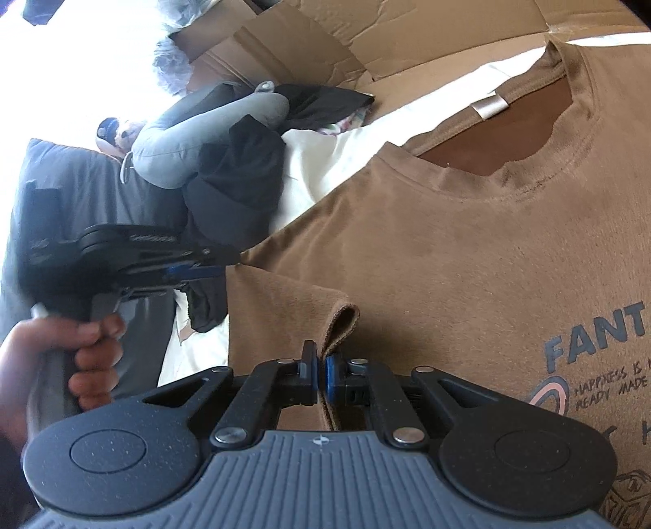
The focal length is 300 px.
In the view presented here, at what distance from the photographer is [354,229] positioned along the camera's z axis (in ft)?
0.784

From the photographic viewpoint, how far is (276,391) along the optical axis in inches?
3.33

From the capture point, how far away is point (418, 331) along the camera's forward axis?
0.534 feet

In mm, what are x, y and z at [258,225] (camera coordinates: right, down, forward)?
(-67, -53, 308)

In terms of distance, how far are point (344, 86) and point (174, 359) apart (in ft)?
1.773

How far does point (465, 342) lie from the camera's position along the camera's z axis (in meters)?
0.140

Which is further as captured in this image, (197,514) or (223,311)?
(223,311)

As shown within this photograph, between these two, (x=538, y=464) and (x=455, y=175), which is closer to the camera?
(x=538, y=464)

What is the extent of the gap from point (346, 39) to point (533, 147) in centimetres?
36.5

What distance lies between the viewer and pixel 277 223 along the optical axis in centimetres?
30.9

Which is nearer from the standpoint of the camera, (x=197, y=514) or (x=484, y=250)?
(x=197, y=514)

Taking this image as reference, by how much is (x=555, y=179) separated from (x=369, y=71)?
397 millimetres

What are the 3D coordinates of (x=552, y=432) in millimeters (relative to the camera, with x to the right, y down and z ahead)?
(51, 35, 47)

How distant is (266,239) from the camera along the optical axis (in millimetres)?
294

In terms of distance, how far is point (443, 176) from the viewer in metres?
0.193

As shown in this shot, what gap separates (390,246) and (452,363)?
0.309ft

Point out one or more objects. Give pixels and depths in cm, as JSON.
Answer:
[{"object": "grey neck pillow", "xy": [204, 126], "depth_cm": 34.3}, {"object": "brown T-shirt", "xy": [448, 252], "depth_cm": 17.0}]

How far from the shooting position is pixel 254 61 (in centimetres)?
43.2
